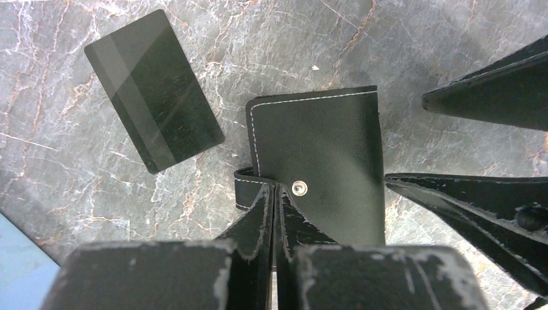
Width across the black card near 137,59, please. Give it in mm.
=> Just about 53 mm.
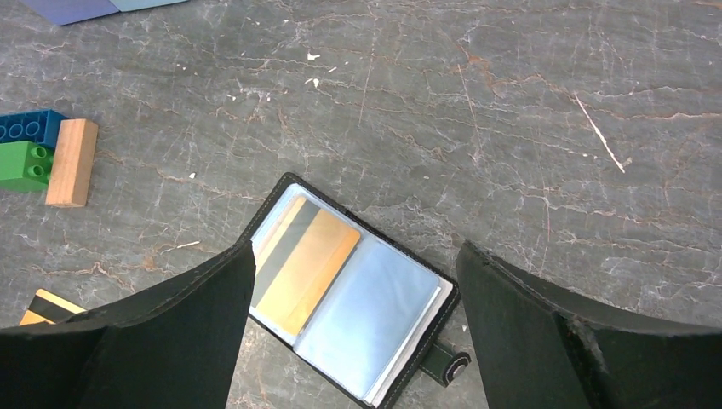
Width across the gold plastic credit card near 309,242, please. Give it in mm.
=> Just about 60 mm.
